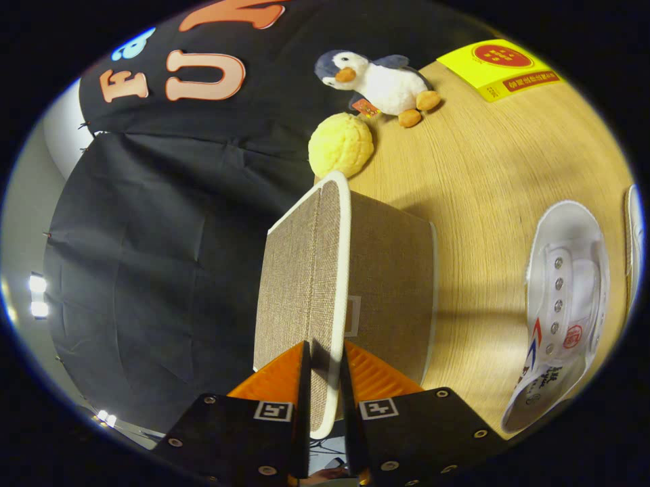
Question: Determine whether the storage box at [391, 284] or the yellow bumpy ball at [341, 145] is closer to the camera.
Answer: The storage box sits closer.

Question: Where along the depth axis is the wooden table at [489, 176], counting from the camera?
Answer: It's roughly 206 mm from the lens.

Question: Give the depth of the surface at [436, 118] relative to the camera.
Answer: It's roughly 281 mm from the lens.

